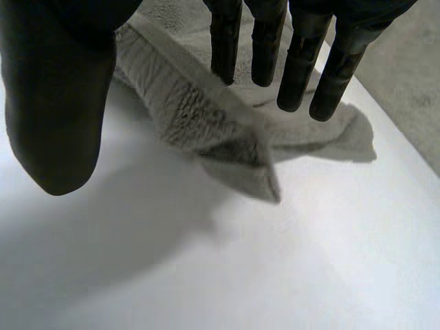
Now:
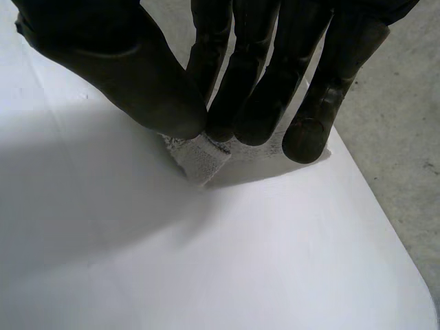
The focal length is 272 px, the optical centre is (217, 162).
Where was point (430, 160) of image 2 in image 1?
out of view
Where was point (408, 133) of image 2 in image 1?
out of view
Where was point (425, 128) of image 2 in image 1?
out of view
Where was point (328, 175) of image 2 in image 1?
[417, 188]
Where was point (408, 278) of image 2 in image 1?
out of view
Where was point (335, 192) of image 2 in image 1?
[426, 203]
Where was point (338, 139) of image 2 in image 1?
[414, 151]
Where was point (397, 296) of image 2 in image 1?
out of view
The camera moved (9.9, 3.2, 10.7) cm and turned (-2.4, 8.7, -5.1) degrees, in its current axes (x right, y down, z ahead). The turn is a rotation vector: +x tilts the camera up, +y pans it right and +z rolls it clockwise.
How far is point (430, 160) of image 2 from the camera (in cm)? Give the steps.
Match in image 1: out of view, so can't triangulate
Depth ≈ 48.6 cm
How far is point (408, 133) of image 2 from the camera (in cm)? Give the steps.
Match in image 1: out of view, so can't triangulate
Depth ≈ 49.8 cm
